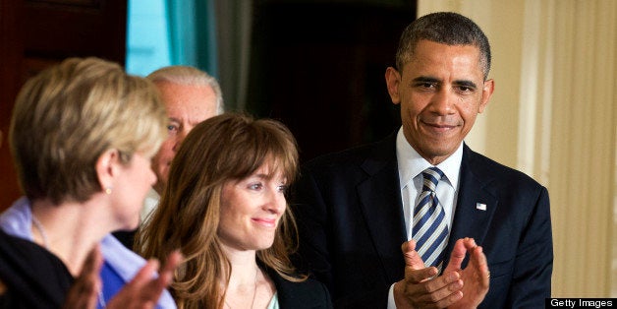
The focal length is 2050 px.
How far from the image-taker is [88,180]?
3.43 meters

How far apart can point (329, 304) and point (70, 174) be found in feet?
6.45

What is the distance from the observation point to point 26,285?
10.6 feet

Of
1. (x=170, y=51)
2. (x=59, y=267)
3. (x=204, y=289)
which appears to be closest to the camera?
(x=59, y=267)

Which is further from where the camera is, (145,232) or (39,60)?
(39,60)

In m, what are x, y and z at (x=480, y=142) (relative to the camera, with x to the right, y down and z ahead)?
(0.77, -0.05, 9.14)

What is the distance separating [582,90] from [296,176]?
3726mm

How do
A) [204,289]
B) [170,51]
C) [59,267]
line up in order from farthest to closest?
[170,51], [204,289], [59,267]

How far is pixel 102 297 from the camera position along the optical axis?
3705 millimetres

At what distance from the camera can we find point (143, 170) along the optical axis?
3545 mm

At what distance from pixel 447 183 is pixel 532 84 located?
3448mm

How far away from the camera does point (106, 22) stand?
881cm

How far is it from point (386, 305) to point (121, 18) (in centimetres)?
381

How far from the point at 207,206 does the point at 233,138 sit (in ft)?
0.58

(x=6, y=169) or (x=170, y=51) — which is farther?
(x=170, y=51)

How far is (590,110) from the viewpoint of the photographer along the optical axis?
9094 millimetres

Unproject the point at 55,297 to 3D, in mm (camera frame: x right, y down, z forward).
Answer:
(-401, 226, 3252)

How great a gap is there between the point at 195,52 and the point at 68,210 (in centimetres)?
690

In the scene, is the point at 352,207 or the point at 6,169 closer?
the point at 352,207

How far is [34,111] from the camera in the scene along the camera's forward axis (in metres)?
3.37

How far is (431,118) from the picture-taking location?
564cm

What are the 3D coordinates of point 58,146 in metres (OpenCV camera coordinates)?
(-0.41, -0.01, 3.36)

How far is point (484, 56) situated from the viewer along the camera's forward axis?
586cm
